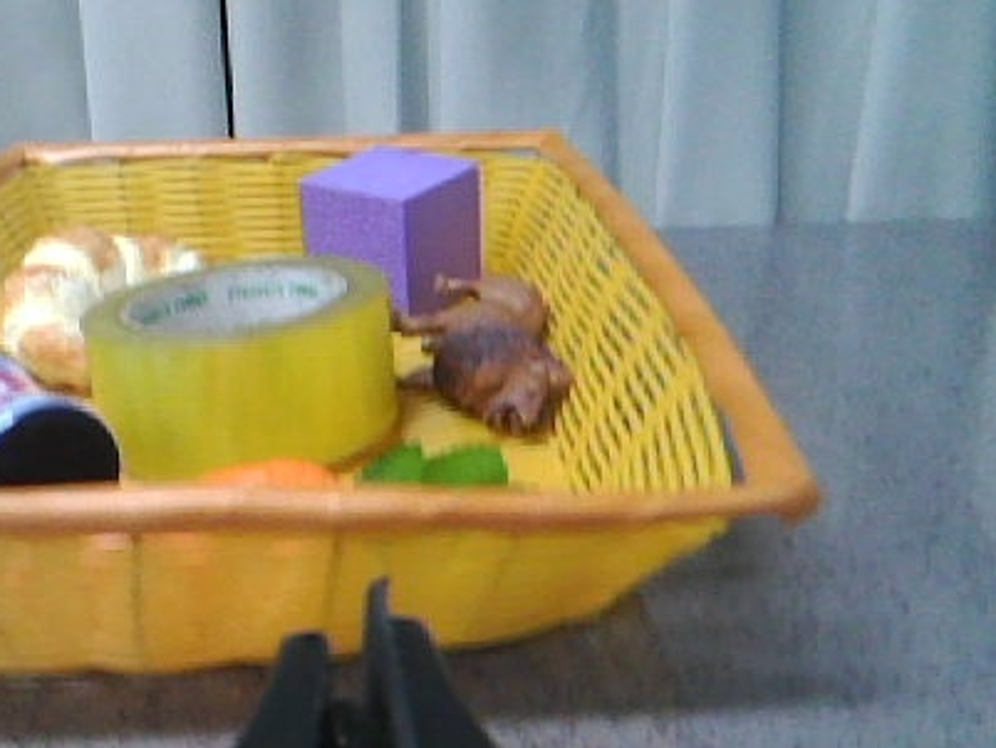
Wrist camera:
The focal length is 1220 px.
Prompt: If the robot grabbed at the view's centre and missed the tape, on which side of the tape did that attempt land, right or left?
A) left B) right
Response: B)

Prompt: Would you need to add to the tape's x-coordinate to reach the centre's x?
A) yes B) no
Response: A)

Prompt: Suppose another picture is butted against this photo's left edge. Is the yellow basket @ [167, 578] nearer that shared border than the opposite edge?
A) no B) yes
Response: B)

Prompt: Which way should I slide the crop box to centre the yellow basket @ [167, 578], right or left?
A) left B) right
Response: A)

